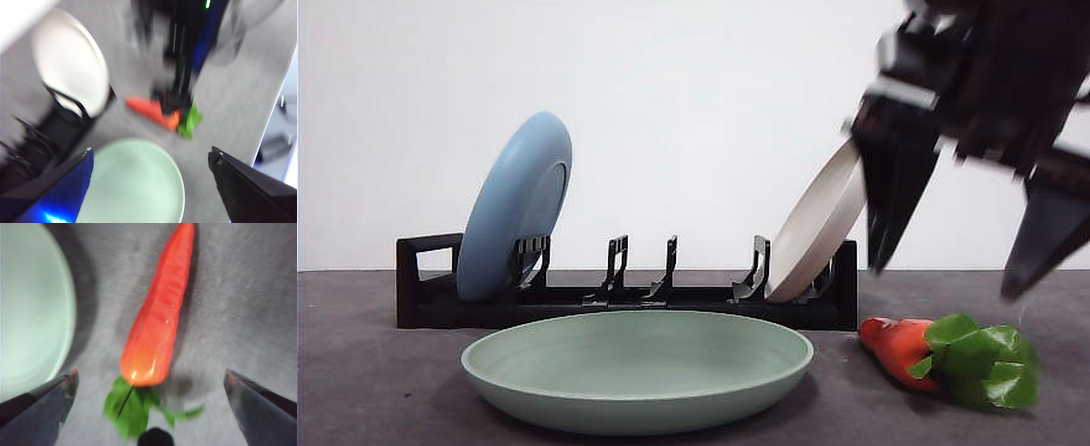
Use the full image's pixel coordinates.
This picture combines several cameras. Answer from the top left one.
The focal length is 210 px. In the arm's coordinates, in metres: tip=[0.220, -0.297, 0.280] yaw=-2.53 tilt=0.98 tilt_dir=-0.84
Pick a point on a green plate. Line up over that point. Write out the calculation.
Green plate: at (135, 181)
Where the gripper would land: (181, 217)
Gap right in the image ~ -0.081 m
Gap up in the image ~ 0.063 m
Image right, in the arm's axes = (cos(yaw), sin(yaw)) = (cos(-2.53), sin(-2.53)) = (-0.819, -0.574)
Image up, in the arm's axes = (-sin(yaw), cos(yaw)) = (0.574, -0.819)
Move = gap right * image right + gap up * image up = -0.081 * (-0.819, -0.574) + 0.063 * (0.574, -0.819) = (0.103, -0.005) m
New position = tip + move = (0.220, -0.297) + (0.103, -0.005) = (0.323, -0.302) m
Length of the move = sqrt(0.103**2 + (-0.005)**2) = 0.103 m
Lined up before the move (within 0.02 m)? 0.103 >= 0.02, so no
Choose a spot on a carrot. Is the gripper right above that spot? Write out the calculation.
Carrot: at (151, 108)
Where the gripper would land: (181, 217)
Gap right in the image ~ -0.044 m
Gap up in the image ~ 0.202 m
Image right, in the arm's axes = (cos(yaw), sin(yaw)) = (cos(-2.53), sin(-2.53)) = (-0.819, -0.574)
Image up, in the arm's axes = (-sin(yaw), cos(yaw)) = (0.574, -0.819)
Move = gap right * image right + gap up * image up = -0.044 * (-0.819, -0.574) + 0.202 * (0.574, -0.819) = (0.152, -0.140) m
New position = tip + move = (0.220, -0.297) + (0.152, -0.140) = (0.372, -0.437) m
Length of the move = sqrt(0.152**2 + (-0.140)**2) = 0.207 m
Lined up (within 0.02 m)? 0.207 >= 0.02, so no
